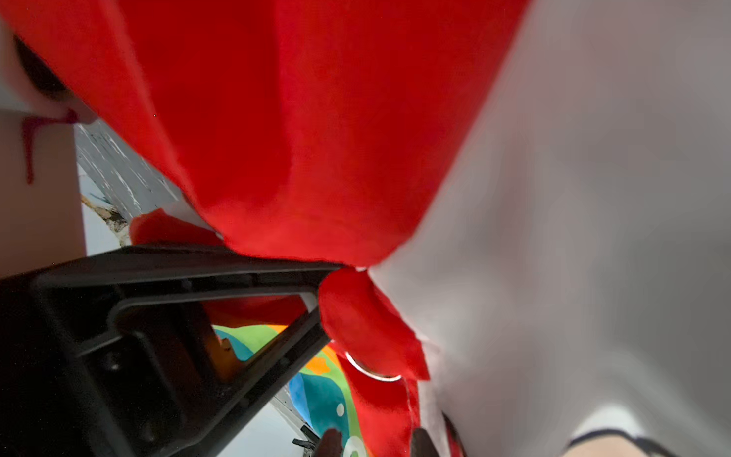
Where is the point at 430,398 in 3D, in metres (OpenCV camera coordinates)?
(0.019, 0.047, 0.093)

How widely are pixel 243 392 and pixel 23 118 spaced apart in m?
0.08

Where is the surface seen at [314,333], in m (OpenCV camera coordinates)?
(-0.015, 0.030, 0.099)

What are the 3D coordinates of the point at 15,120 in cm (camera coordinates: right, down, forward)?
(-8.2, -2.3, 8.3)

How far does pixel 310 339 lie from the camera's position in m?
0.10

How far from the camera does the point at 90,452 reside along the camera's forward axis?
2.98 inches

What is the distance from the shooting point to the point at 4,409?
0.207 ft

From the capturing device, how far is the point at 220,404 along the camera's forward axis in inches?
3.31

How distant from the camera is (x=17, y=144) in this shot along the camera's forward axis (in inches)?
3.32

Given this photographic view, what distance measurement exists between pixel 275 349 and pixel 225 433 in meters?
0.02

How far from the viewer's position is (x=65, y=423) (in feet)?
0.24

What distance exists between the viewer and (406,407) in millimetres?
109

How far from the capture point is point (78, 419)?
0.07 metres

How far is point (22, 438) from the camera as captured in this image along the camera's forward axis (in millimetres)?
65
